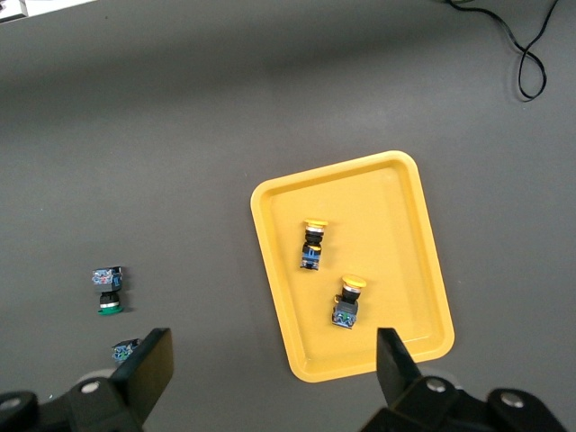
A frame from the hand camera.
Operator: How far from the camera would you say point 229,35 is?
Options: 0.977 meters | 0.579 meters
Robot: 0.579 meters
Operator: depth from camera for point 350,111
Options: 0.063 meters | 0.272 meters | 0.567 meters | 0.130 meters
Robot: 0.567 meters
Operator: What is the depth value of point 261,110?
Options: 0.580 meters | 2.629 meters | 5.599 meters | 1.235 meters
Robot: 0.580 meters
